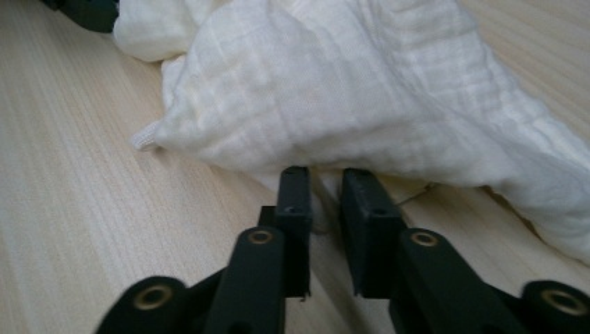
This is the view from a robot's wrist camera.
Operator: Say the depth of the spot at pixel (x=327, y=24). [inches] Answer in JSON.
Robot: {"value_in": 3.6}
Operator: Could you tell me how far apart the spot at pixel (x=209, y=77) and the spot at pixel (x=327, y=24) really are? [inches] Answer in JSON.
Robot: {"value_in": 1.5}
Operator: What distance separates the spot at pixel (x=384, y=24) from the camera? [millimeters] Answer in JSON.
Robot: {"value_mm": 106}
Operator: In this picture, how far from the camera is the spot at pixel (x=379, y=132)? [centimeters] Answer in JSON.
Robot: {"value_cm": 8.4}
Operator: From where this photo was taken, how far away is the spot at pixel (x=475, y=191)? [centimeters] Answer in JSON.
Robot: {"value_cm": 11.6}
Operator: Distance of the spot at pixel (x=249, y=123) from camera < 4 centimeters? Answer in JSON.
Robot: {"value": false}
